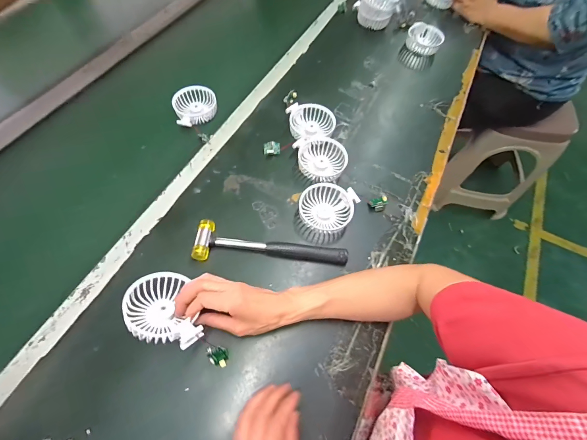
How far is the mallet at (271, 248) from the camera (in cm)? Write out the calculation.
Edge pixels: (192, 247), (347, 252)
Real span ≈ 24.8 cm
Apparent span = √((347 − 192)² + (252 − 247)²) = 155 px
Focal length ≈ 290 px
Distance from the camera = focal length × real span ÷ apparent span = 290 × 24.8 ÷ 155 = 46.4 cm
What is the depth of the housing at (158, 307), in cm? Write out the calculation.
Edge pixels: (126, 326), (203, 326)
Real span ≈ 9.7 cm
Apparent span = 203 − 126 = 77 px
Distance from the camera = focal length × real span ÷ apparent span = 290 × 9.7 ÷ 77 = 36.5 cm
